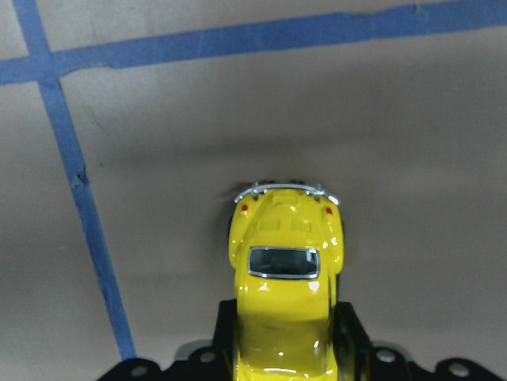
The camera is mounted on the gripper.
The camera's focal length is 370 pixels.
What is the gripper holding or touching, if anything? A yellow toy car
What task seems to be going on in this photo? The gripper seems to be picking up or placing a yellow toy car on a surface marked with blue tape.
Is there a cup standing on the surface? No, there is no cup in view.
